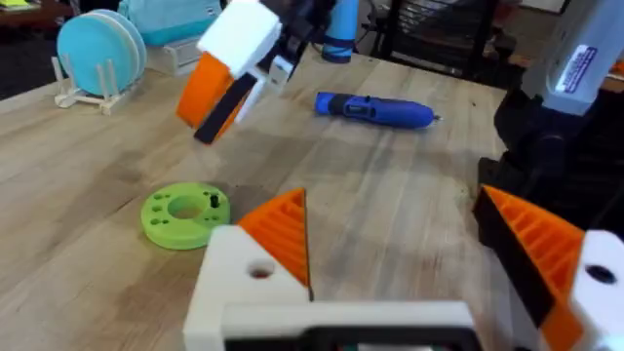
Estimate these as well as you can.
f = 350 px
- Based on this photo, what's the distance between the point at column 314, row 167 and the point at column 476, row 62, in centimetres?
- 131.9 cm
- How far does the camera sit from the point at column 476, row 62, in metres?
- The camera is 1.506 m from the point at column 476, row 62.
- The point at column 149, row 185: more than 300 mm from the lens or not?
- yes
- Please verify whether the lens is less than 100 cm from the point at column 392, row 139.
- yes
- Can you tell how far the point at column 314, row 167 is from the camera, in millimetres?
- Approximately 495 mm.
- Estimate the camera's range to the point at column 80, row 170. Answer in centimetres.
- Somewhere near 42.9 cm.
